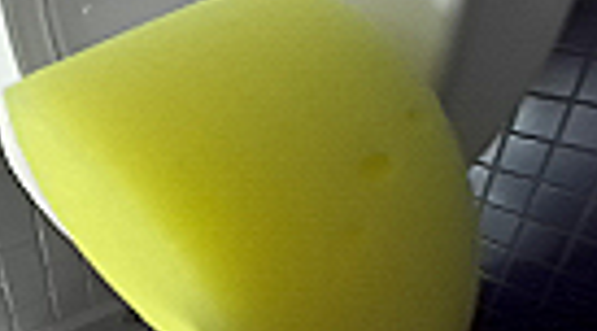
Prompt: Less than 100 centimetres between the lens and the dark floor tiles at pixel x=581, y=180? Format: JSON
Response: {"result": true}

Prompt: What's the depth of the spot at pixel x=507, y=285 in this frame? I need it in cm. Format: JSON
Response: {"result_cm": 53.9}

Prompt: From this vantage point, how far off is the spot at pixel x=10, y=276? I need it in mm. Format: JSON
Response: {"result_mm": 746}

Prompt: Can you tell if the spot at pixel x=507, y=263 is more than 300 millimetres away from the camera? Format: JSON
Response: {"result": true}

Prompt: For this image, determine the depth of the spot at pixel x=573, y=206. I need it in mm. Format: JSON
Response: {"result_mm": 470}

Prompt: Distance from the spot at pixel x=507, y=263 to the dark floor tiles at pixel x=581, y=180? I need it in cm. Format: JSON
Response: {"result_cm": 14.5}

